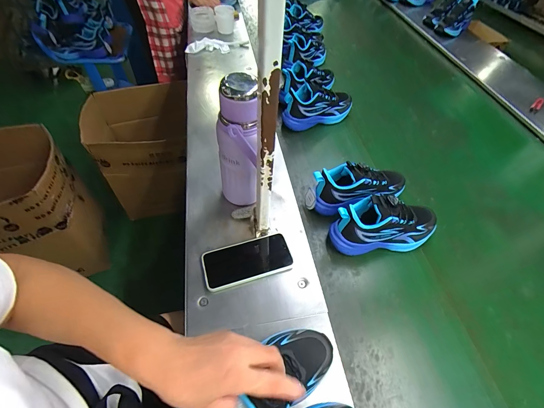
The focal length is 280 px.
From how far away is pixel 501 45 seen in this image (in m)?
1.83

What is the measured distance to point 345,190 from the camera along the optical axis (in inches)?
22.36

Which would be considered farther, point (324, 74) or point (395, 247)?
point (324, 74)

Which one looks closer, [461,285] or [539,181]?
[461,285]

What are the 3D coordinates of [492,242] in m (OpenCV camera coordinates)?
(0.493, 0.087, 0.615)

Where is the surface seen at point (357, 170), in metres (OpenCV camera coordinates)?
(0.176, -0.070, 0.566)

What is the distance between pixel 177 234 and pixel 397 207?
1127 millimetres

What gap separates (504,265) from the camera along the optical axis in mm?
581

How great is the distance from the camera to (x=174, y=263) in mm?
1359

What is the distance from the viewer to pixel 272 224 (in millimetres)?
574

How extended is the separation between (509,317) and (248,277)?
1.602 feet

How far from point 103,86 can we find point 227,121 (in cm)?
120.1

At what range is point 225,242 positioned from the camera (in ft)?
1.78

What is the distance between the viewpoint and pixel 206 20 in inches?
43.05

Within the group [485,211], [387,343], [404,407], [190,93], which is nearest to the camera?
[404,407]

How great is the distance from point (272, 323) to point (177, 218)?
1.05 metres

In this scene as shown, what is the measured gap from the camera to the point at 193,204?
60.0 cm

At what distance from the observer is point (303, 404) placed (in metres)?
0.39

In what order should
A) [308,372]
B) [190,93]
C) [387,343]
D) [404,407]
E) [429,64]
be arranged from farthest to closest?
1. [429,64]
2. [190,93]
3. [387,343]
4. [404,407]
5. [308,372]

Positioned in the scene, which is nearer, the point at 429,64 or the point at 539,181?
the point at 539,181

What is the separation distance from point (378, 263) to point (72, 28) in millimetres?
1198

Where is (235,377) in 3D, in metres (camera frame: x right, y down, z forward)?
(-0.034, 0.163, 0.260)

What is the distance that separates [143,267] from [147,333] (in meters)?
1.18
